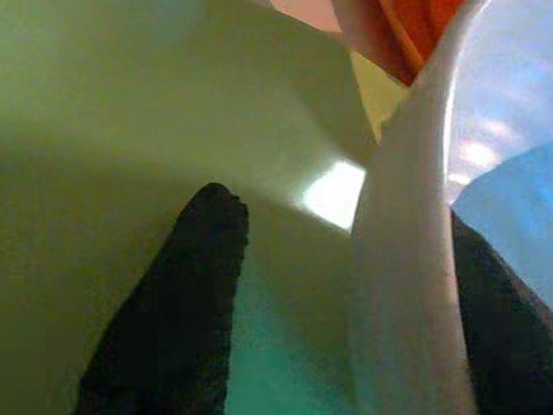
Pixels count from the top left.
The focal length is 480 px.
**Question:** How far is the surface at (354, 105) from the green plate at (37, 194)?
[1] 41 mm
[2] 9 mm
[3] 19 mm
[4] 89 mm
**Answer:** [4]

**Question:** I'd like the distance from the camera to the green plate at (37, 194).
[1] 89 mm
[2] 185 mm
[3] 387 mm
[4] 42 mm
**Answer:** [1]

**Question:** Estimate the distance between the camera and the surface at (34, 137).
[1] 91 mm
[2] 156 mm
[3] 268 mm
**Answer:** [1]

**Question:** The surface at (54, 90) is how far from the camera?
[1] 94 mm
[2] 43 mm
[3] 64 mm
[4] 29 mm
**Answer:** [1]

